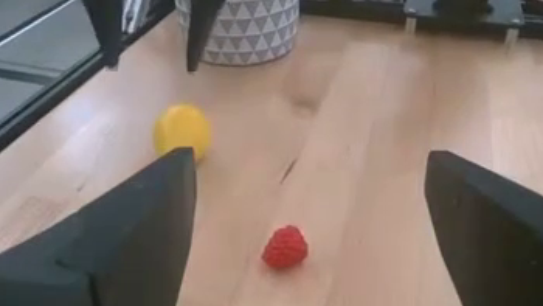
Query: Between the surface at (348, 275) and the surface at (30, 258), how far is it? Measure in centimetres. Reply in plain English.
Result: Looks like 26.3 cm.
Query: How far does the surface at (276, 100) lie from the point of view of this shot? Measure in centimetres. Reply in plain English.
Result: The camera is 45.8 cm from the surface at (276, 100).
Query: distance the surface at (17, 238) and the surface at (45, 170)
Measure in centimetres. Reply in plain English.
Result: I get 6.8 cm.
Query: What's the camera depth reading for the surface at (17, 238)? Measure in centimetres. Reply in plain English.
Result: It's roughly 33.5 cm from the lens.
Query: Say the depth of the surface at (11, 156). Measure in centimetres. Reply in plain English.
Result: Estimated at 40.2 cm.
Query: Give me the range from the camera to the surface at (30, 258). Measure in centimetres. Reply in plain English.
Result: The depth is 6.3 cm.
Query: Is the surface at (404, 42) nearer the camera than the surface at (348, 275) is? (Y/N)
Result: N
